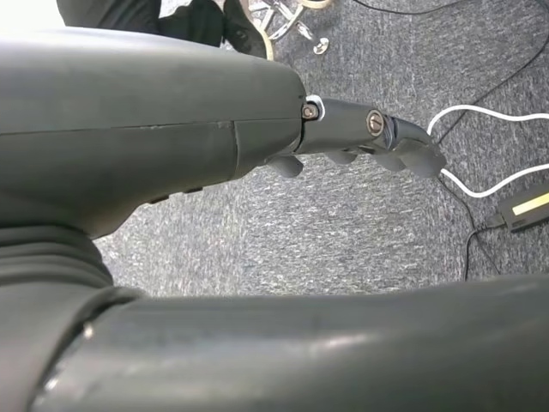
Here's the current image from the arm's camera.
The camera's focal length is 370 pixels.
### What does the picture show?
A dark robotic hand and arm are seen above a grey carpet, with white and black cables on the right and part of a person's legs and a chair base at the top.

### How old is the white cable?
I can't tell the cable's age from the photo.

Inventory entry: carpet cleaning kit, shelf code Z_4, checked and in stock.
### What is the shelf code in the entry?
The shelf code is Z_4.

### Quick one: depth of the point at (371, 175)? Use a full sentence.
The point at (371, 175) appears at a camera distance of 22.2 in.

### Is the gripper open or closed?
The hand looks open, with its visible fingers extended.

